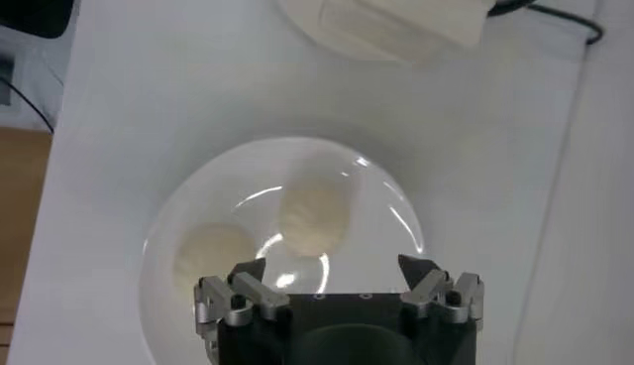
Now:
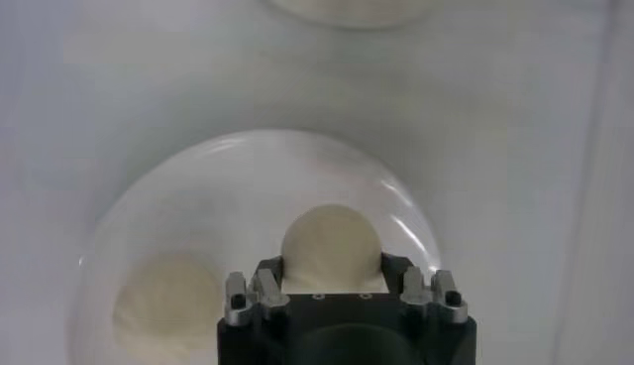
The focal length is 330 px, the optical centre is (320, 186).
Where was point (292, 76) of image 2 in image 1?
[317, 95]
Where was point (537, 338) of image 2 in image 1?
[500, 317]
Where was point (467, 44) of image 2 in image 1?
[455, 76]
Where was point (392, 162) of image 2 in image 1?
[391, 166]
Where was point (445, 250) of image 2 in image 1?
[428, 239]
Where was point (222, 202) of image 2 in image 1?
[258, 189]
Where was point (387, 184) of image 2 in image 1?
[387, 184]
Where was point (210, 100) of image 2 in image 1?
[253, 110]
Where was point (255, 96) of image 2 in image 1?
[287, 109]
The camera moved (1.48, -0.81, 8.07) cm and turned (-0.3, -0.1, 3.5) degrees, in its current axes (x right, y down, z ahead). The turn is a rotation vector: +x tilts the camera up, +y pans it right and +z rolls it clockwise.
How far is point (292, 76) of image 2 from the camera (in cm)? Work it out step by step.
Same point in image 1: (317, 95)
Lens distortion: small
Corrected for the turn = (317, 95) rotated by (0.3, 0.1, -3.5) degrees = (312, 93)
Disparity in x = 312 − 292 = 20 px
Pixels from centre = 312 − 320 = -8 px
Depth = (focal length × move right − pixels from centre × move ahead) / disparity = (330 × 1.48 − (-8) × 8.07) / 20 = (488.4 − (-64.56)) / 20 = 552.96 / 20 = 27.6 cm
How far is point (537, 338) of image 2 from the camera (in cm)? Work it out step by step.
Same point in image 1: (500, 317)
Lens distortion: small
Corrected for the turn = (500, 317) rotated by (0.3, 0.1, -3.5) degrees = (508, 304)
Disparity in y = 304 − 338 = -34 px
Pixels from centre = 304 − 186 = 118 px
Depth = (focal length × move down − pixels from centre × move ahead) / disparity = (330 × (-0.81) − 118 × 8.07) / (-34) = (-267.3 − 952.26) / (-34) = -1219.56 / (-34) = 35.9 cm
